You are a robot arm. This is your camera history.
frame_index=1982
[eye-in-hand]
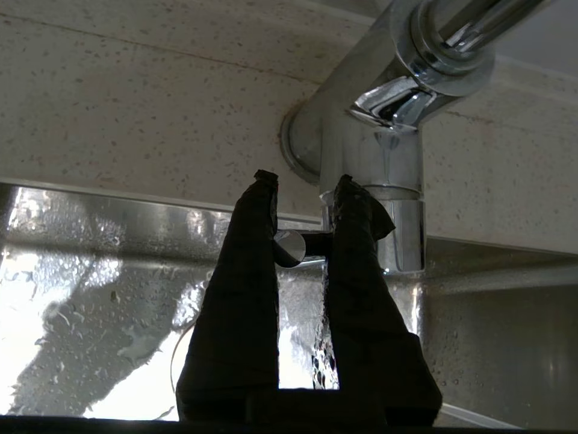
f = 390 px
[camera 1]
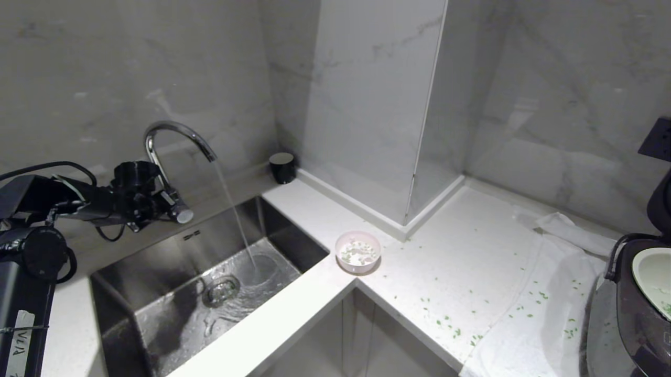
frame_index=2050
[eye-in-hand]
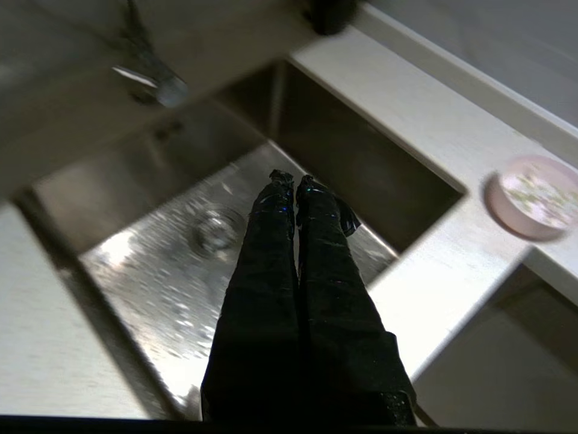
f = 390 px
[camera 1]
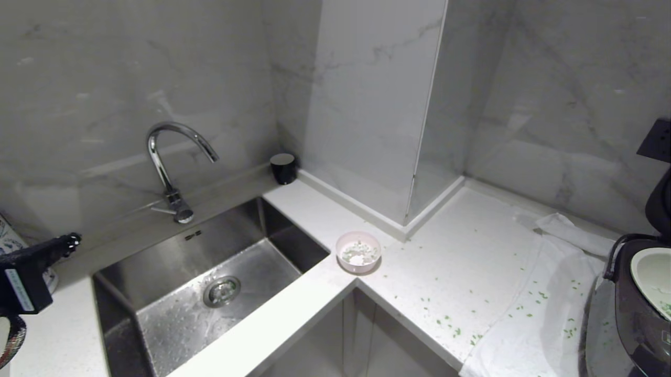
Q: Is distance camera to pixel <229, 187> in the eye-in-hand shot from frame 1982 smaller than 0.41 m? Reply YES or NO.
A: YES
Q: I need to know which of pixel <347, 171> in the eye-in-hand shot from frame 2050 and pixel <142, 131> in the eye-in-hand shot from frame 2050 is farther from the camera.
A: pixel <347, 171> in the eye-in-hand shot from frame 2050
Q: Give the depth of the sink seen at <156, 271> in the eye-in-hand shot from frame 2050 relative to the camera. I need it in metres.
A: 0.672
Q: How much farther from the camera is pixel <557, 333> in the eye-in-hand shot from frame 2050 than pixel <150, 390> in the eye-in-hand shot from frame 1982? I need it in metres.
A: 0.241
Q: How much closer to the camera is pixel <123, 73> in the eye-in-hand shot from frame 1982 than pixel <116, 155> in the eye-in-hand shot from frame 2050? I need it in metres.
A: 0.375
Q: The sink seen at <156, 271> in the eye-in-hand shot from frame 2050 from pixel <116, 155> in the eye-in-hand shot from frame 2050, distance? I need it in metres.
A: 0.214
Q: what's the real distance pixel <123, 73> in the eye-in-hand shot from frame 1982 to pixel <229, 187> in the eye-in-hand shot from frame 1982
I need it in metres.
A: 0.080
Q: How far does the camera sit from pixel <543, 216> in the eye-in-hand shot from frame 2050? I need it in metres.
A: 0.516
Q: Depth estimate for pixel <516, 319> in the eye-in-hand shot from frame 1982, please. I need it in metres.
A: 0.381
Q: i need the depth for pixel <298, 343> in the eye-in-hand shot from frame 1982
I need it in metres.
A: 0.424
